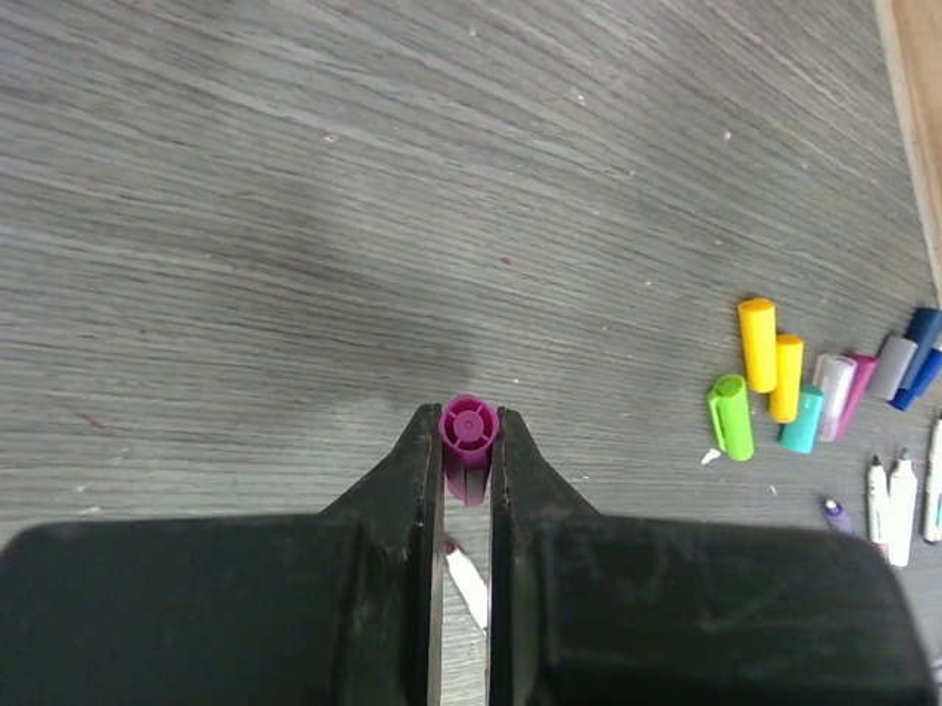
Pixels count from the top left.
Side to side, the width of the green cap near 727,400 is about 1.4 centimetres.
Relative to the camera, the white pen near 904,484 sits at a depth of 34.0 centimetres.
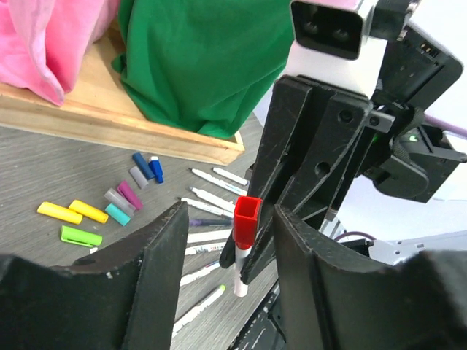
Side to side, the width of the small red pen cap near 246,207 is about 1.2 centimetres.
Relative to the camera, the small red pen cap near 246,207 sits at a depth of 14.1 centimetres.
